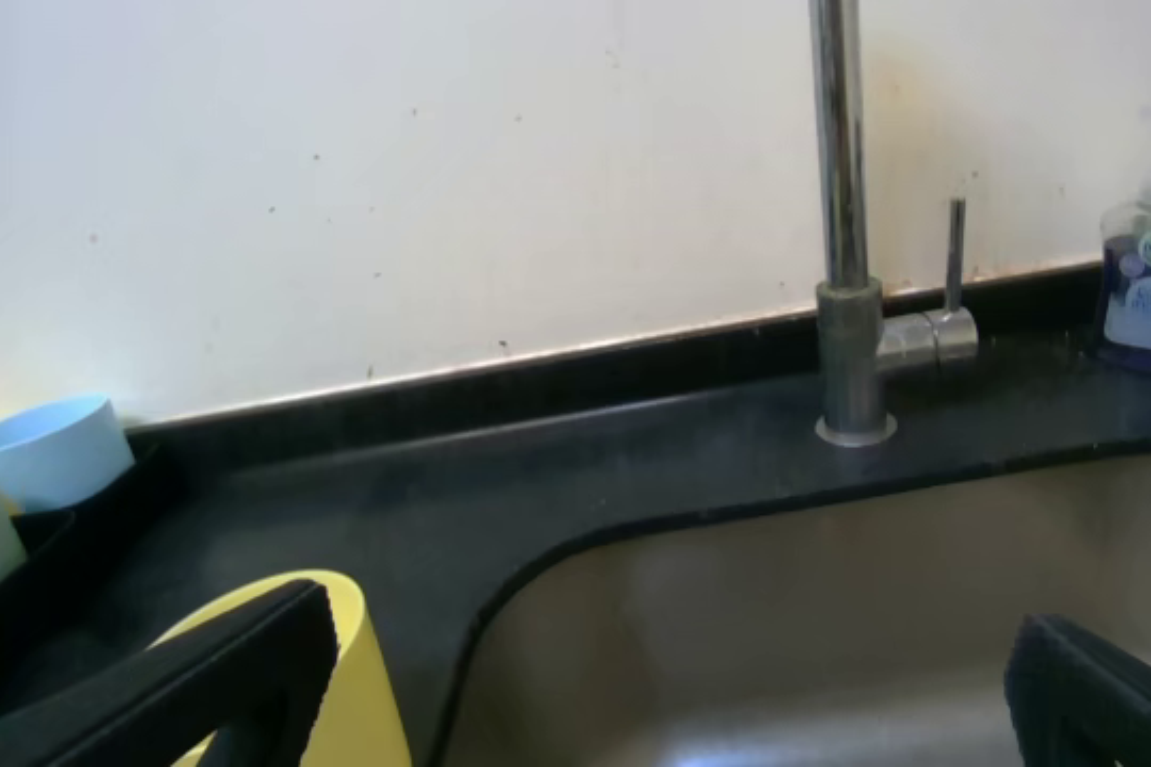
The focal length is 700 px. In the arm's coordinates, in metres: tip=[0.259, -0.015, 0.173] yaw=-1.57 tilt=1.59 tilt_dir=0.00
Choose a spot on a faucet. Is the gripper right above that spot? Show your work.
Faucet: at (917, 341)
Where the gripper would land: below the picture
Offset right in the picture ≈ 0.119 m
Offset up in the picture ≈ 0.315 m
Picture right, in the arm's axes = (cos(yaw), sin(yaw)) = (cos(-1.57), sin(-1.57)) = (0.001, -1.000)
Picture up, in the arm's axes = (-sin(yaw), cos(yaw)) = (1.000, 0.001)
Move = offset right · picture right + offset up · picture up = 0.119 · (0.001, -1.000) + 0.315 · (1.000, 0.001) = (0.315, -0.119) m
New position = tip + move = (0.259, -0.015) + (0.315, -0.119) = (0.574, -0.134) m
Length of the move = √(0.315² + (-0.119)²) = 0.337 m
Lined up (within 0.02 m)? 0.337 ≥ 0.02, so no
